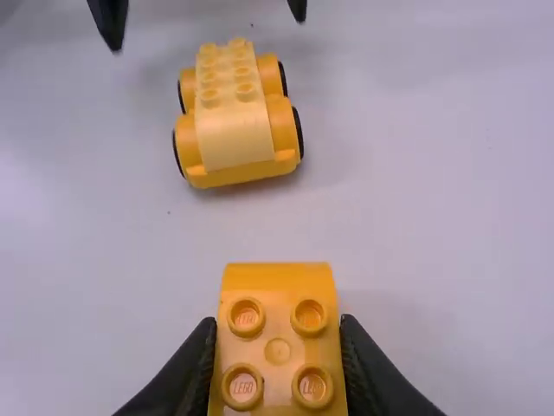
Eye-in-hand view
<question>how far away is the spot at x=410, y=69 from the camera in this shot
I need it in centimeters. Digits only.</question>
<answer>22.3</answer>
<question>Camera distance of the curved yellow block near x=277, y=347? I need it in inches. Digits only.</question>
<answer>3.5</answer>
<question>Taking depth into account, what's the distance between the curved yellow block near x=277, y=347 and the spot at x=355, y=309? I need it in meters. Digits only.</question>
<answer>0.047</answer>
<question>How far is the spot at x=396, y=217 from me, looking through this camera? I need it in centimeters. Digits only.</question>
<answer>15.0</answer>
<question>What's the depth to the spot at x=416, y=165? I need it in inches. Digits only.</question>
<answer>6.6</answer>
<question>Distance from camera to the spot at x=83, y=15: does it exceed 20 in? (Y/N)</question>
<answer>N</answer>
